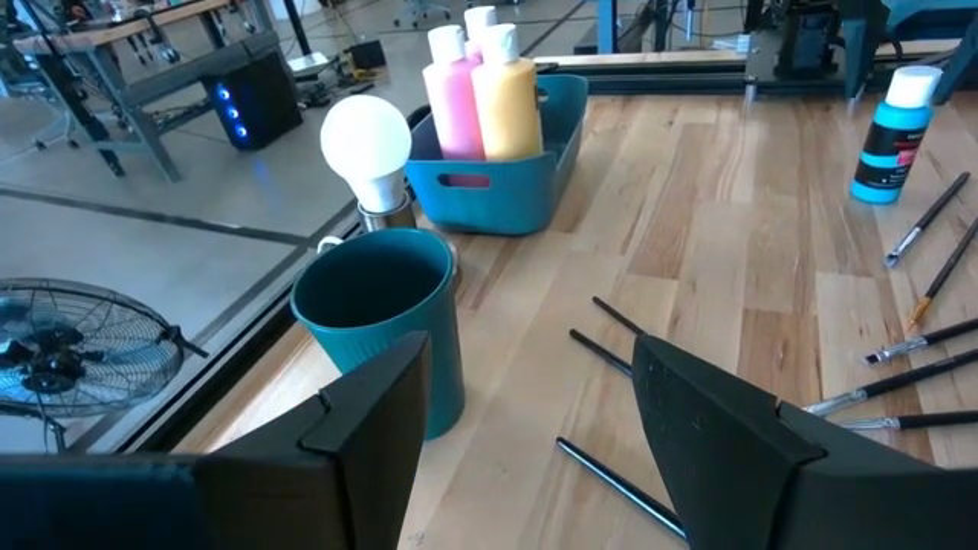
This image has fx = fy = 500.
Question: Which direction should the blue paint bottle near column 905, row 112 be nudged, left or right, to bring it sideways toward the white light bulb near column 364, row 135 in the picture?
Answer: left

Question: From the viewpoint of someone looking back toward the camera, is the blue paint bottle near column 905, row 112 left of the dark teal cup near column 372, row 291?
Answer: yes

